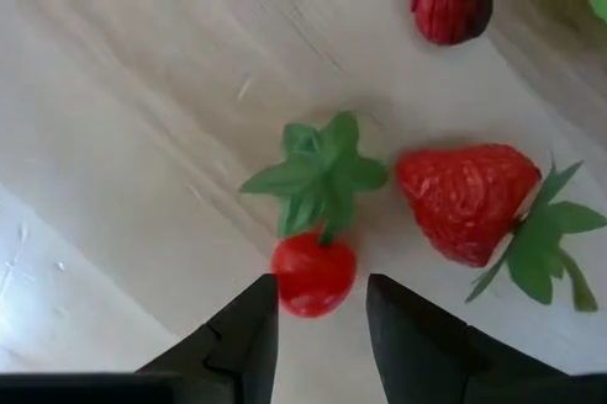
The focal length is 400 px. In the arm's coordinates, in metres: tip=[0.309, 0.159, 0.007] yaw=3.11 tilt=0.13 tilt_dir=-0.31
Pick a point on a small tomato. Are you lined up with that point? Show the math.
Small tomato: at (313, 274)
Spot straight below the gripper: (331, 289)
Error right in the picture ≈ -0.005 m
Error up in the picture ≈ 0.005 m
Picture right, in the arm's axes = (cos(yaw), sin(yaw)) = (cos(3.11), sin(3.11)) = (-1.000, 0.032)
Picture up, in the arm's axes = (-sin(yaw), cos(yaw)) = (-0.032, -1.000)
Move = error right * picture right + error up * picture up = -0.005 * (-1.000, 0.032) + 0.005 * (-0.032, -1.000) = (0.005, -0.005) m
Goal = tip + move = (0.309, 0.159) + (0.005, -0.005) = (0.314, 0.154) m
Length of the move = sqrt(0.005^2 + (-0.005)^2) = 0.007 m
Lined up (within 0.02 m)? 0.007 < 0.02, so yes
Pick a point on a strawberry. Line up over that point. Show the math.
Strawberry: at (470, 201)
Spot straight below the gripper: (331, 289)
Error right in the picture ≈ 0.032 m
Error up in the picture ≈ 0.028 m
Picture right, in the arm's axes = (cos(yaw), sin(yaw)) = (cos(3.11), sin(3.11)) = (-1.000, 0.032)
Picture up, in the arm's axes = (-sin(yaw), cos(yaw)) = (-0.032, -1.000)
Move = error right * picture right + error up * picture up = 0.032 * (-1.000, 0.032) + 0.028 * (-0.032, -1.000) = (-0.033, -0.027) m
Goal = tip + move = (0.309, 0.159) + (-0.033, -0.027) = (0.276, 0.132) m
Length of the move = sqrt((-0.033)^2 + (-0.027)^2) = 0.043 m
Lined up before the move (within 0.02 m)? 0.043 >= 0.02, so no
